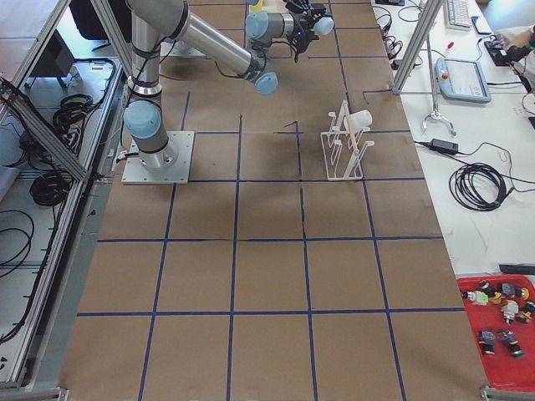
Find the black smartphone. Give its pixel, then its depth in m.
(481, 27), 1.804 m
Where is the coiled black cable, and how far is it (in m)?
(476, 186), 1.229 m
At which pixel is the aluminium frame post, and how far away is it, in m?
(430, 17), 1.099 m
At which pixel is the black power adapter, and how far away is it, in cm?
(450, 148), 132.1 cm
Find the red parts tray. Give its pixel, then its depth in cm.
(501, 307), 100.0 cm
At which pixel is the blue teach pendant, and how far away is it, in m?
(457, 79), 1.521 m
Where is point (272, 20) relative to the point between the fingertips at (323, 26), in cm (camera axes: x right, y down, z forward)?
-19.2, 7.0, -16.2
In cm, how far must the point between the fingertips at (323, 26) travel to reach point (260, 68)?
37.2
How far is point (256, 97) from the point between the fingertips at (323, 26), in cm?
40.8
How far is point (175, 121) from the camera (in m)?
1.329
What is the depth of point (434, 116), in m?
1.413
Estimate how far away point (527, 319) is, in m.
0.967
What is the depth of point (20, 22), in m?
1.645
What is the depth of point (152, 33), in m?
0.916
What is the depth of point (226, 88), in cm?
143.8
